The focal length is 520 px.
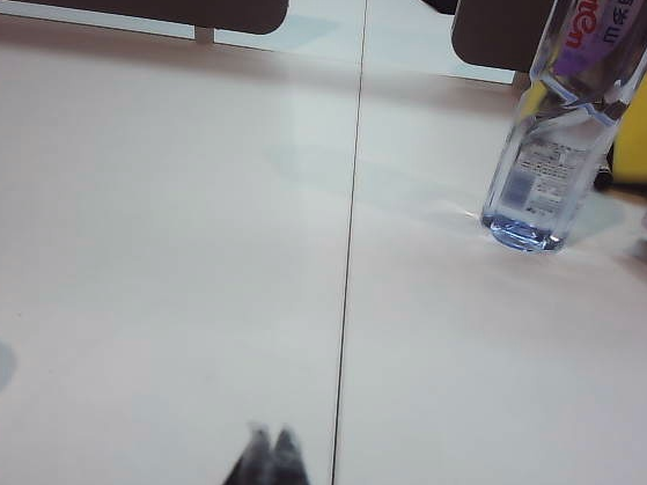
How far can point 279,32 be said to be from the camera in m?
0.73

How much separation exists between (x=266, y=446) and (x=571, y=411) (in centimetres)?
15.2

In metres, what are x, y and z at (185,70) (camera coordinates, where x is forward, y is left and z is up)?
(0.578, 0.151, 0.189)

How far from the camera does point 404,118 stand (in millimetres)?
542

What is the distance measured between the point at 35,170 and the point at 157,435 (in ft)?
0.81

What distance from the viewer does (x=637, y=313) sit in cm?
33.3

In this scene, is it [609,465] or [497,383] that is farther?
[497,383]

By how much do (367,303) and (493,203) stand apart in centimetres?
13.6

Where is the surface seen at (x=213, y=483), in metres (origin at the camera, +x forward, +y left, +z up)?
(0.214, 0.044, -0.097)

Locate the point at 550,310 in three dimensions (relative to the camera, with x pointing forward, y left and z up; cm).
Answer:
(32.5, -13.9, -4.2)

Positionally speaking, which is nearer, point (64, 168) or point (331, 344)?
point (331, 344)

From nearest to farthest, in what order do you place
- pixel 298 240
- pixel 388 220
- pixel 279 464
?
pixel 279 464 → pixel 298 240 → pixel 388 220

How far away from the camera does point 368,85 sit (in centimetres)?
60.9

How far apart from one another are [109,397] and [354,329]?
0.13 meters

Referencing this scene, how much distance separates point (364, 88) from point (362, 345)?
390 mm

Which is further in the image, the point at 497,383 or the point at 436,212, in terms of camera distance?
the point at 436,212

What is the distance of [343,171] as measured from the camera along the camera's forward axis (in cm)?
43.5

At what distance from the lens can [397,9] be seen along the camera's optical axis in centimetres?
92.6

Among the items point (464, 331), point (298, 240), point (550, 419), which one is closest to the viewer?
point (550, 419)

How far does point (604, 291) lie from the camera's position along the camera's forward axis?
1.138 ft

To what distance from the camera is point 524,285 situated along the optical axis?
34.2 centimetres

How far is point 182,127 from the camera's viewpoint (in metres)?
0.47
